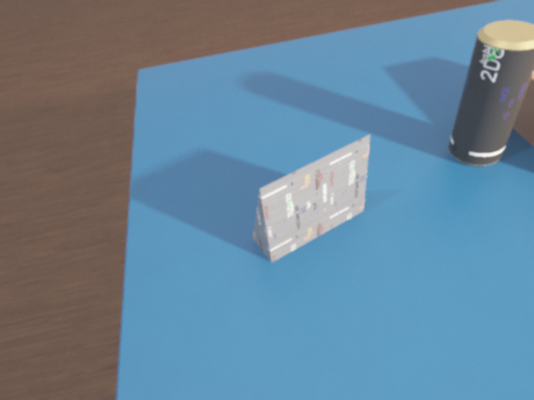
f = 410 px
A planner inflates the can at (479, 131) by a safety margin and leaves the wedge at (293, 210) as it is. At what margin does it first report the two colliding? About 0.125 m.
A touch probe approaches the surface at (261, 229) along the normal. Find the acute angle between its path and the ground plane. About 0°.
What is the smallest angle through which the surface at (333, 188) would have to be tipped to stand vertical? About 0°.
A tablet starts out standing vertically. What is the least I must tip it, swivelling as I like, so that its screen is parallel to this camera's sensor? About 45°.
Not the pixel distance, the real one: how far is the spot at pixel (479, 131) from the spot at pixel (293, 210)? About 0.208 m.
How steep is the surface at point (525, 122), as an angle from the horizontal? About 90°.
